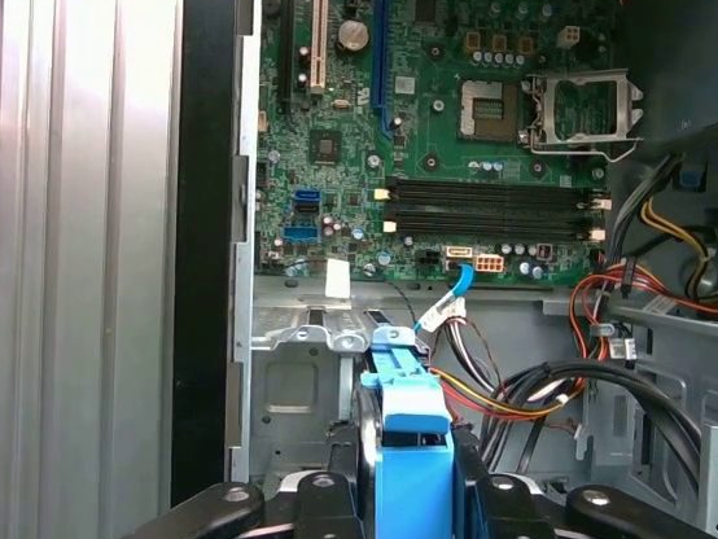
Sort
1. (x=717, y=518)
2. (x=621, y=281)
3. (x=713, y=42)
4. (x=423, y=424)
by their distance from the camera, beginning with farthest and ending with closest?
(x=621, y=281)
(x=713, y=42)
(x=717, y=518)
(x=423, y=424)

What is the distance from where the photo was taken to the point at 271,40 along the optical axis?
0.340 m

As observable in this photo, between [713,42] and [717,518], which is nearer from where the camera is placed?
[717,518]

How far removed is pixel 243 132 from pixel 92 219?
0.703ft

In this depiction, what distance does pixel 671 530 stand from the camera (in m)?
0.095

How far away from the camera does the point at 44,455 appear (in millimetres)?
358

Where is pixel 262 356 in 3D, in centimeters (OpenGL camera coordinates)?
(-6.8, -6.2, -36.4)

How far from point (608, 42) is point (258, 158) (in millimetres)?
261

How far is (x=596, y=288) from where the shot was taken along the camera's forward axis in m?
0.359

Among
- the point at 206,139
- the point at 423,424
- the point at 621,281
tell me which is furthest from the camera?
the point at 621,281

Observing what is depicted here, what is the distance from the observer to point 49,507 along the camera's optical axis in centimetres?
36.0

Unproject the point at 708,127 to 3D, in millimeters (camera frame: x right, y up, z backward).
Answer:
(194, 79, -279)

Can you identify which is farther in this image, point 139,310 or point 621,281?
point 139,310

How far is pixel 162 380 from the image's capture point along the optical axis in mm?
363

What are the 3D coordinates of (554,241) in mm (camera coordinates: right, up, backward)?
(138, 20, -362)

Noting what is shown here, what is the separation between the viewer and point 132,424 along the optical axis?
1.189 feet

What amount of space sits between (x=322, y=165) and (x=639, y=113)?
0.703ft

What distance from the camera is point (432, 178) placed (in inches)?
13.92

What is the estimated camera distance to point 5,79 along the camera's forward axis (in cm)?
34.5

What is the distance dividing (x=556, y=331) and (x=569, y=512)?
289mm

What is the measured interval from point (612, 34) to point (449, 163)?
0.496 ft

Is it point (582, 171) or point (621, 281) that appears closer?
point (621, 281)
